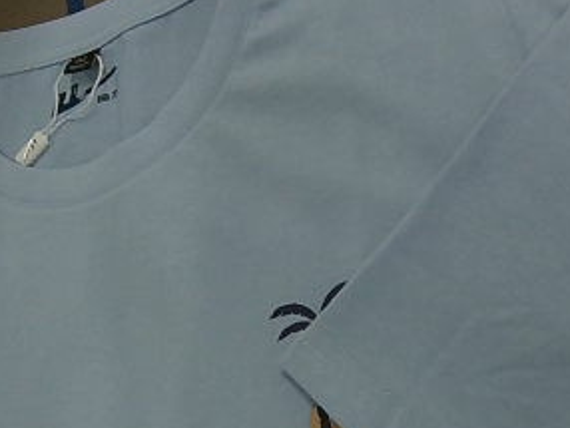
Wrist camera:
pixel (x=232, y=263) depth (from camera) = 0.377 metres
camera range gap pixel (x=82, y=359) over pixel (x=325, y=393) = 0.056 metres
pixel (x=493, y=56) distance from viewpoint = 0.355 metres
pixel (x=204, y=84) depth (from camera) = 0.410 metres
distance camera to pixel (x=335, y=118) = 0.376 metres
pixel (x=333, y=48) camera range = 0.387 metres
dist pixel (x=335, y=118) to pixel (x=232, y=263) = 0.073 metres
